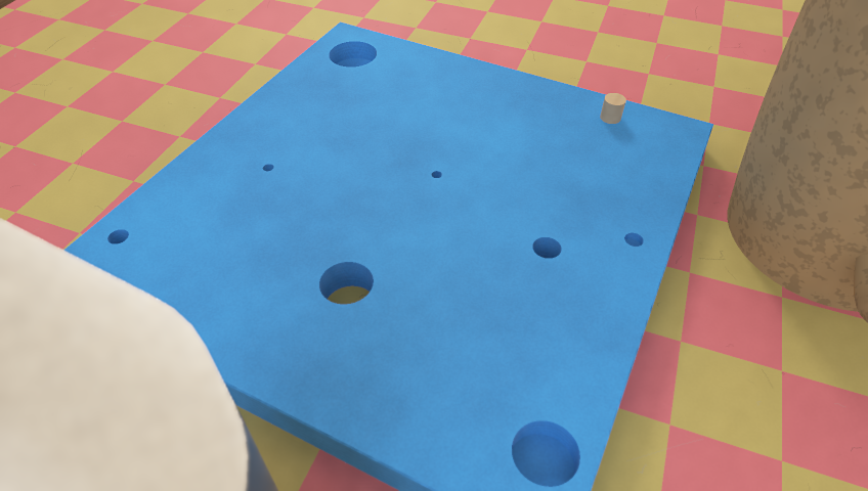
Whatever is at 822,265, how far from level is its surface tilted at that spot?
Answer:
84°
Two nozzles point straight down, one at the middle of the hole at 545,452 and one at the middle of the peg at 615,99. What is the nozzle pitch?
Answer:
7 inches
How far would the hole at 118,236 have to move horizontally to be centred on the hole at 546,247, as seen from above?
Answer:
6 inches
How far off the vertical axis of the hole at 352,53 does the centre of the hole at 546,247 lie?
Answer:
6 inches
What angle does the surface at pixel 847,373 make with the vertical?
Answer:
90°
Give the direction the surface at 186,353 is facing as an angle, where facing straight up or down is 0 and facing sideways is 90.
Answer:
68°
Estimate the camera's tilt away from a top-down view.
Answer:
42°
